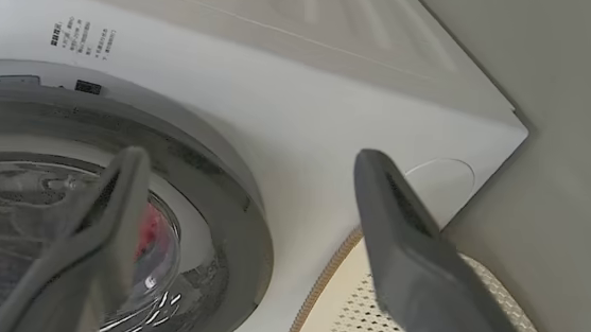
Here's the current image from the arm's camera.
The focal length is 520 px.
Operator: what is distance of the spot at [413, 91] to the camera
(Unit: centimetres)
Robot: About 49.1 cm.
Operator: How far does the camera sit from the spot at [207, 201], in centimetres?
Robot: About 46.8 cm.
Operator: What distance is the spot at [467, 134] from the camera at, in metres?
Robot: About 0.537 m.
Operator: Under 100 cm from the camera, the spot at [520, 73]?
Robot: Yes.
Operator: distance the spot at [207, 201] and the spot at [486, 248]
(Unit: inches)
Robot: About 12.9 in.
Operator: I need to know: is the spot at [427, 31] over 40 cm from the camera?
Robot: Yes.
